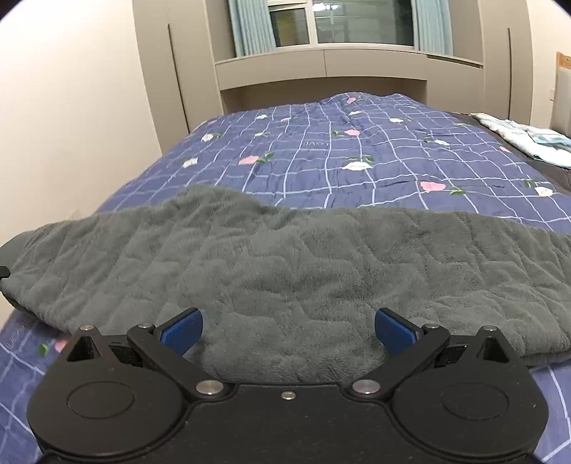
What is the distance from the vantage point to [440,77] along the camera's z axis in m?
1.31

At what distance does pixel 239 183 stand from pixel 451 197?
1.088 feet

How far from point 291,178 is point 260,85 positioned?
160.2 cm

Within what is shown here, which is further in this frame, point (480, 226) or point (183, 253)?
point (183, 253)

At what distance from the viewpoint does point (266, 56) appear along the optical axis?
4.509 feet

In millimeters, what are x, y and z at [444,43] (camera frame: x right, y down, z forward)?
(1281, -1676, 1439)

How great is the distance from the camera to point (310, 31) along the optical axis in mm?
1725

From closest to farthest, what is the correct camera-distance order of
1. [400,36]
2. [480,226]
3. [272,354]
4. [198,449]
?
[198,449] → [272,354] → [480,226] → [400,36]

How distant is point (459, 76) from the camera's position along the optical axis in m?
1.27

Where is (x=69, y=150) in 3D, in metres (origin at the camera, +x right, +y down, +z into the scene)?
(-1.102, -0.474, 0.933)

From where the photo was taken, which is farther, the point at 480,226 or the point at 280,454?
the point at 480,226

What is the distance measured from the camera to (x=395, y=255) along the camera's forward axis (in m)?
0.21

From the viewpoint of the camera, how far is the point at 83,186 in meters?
1.06

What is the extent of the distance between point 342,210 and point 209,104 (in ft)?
5.63

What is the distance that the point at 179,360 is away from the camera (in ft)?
0.22

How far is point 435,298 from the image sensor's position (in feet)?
0.58

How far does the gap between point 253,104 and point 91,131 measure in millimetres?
1153

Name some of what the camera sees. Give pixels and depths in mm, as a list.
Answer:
- blue checked floral bedspread [321,157]: 511 mm
